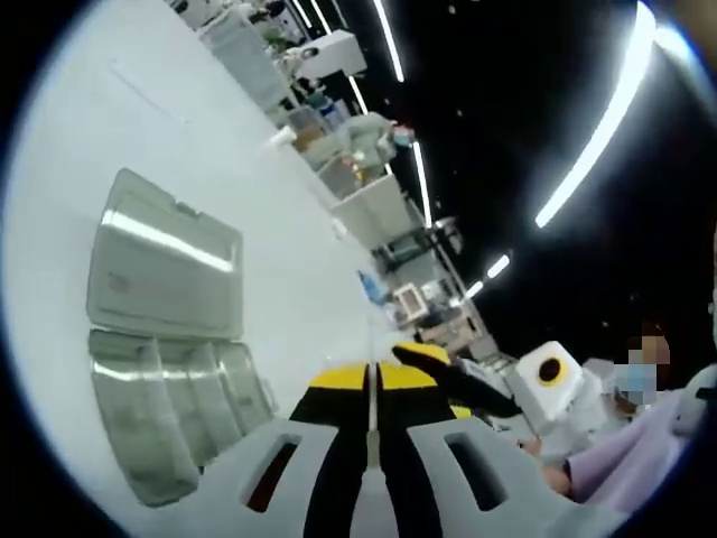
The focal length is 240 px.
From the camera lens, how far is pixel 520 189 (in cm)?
270.7

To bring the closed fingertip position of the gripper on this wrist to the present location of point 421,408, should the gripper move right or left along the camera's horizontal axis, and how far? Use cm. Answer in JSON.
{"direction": "right", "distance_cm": 2.1}

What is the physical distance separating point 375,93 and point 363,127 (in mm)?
4195

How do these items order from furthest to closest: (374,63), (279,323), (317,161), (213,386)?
(374,63) → (317,161) → (279,323) → (213,386)

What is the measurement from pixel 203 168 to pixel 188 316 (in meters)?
0.295

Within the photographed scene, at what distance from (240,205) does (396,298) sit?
3.458 ft

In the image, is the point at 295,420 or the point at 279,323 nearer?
the point at 295,420

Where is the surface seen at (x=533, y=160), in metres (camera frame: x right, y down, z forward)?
(2.010, -1.210, 2.169)

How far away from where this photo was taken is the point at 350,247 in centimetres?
123.3

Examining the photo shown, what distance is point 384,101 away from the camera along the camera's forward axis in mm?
4563

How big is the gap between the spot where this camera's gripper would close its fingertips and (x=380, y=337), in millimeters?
785

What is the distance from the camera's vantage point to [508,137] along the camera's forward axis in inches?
93.04

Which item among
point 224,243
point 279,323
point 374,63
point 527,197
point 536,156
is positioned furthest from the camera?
point 374,63

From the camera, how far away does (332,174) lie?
1.482 m

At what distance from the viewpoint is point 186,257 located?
0.171m

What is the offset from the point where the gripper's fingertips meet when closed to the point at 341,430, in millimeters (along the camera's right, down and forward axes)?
(-5, 1, -66)

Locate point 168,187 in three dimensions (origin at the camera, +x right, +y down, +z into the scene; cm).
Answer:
(-26.7, -9.9, 22.5)

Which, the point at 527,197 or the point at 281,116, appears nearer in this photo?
the point at 281,116

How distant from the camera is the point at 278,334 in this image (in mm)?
334

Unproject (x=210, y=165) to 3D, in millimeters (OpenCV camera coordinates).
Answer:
(-291, -178, 345)

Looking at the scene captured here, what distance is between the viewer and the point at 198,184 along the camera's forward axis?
298 mm

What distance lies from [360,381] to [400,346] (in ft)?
0.261

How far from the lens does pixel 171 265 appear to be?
15.4 cm

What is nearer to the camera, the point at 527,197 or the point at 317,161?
the point at 317,161

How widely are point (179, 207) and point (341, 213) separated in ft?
3.503

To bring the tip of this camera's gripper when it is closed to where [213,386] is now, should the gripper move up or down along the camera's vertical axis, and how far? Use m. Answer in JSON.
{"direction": "down", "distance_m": 0.052}

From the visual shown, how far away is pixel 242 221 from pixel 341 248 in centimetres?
65.8
